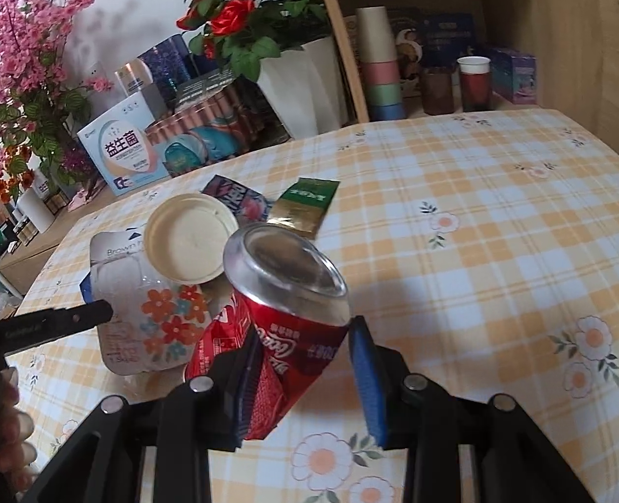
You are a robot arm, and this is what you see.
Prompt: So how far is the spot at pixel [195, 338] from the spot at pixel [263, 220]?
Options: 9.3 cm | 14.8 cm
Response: 14.8 cm

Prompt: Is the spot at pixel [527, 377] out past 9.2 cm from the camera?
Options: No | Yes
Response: Yes

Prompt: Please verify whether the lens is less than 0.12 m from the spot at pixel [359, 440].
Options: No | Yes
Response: No

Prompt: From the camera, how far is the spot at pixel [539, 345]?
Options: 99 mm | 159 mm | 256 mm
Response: 159 mm

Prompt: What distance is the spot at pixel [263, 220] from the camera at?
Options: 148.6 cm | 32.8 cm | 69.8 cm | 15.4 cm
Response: 32.8 cm

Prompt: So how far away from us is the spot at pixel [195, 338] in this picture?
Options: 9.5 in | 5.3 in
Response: 9.5 in

